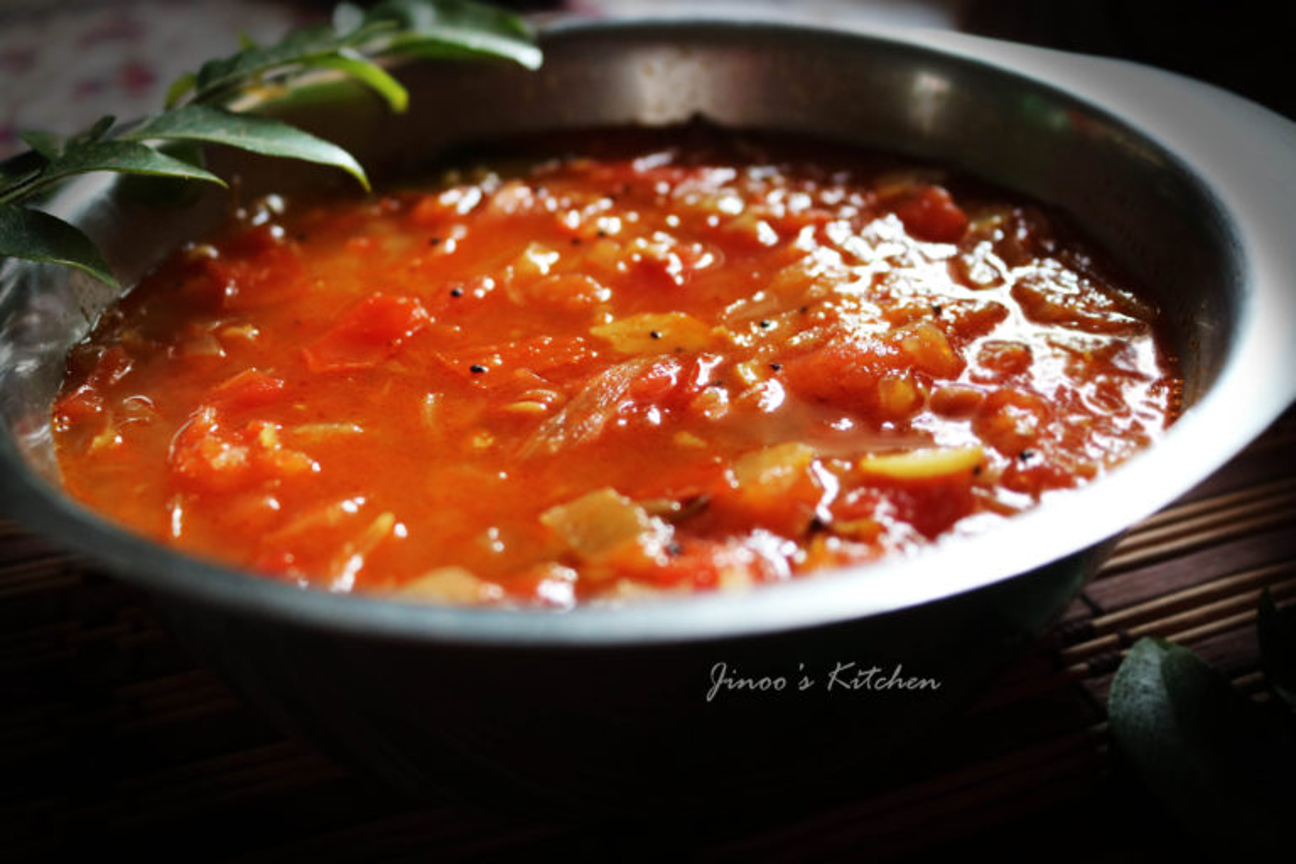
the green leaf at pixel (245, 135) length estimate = 3.4 cm.
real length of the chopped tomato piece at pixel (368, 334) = 1.8 cm.
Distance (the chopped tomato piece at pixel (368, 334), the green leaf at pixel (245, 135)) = 3.3 cm.
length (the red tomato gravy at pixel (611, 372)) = 14.7 cm.
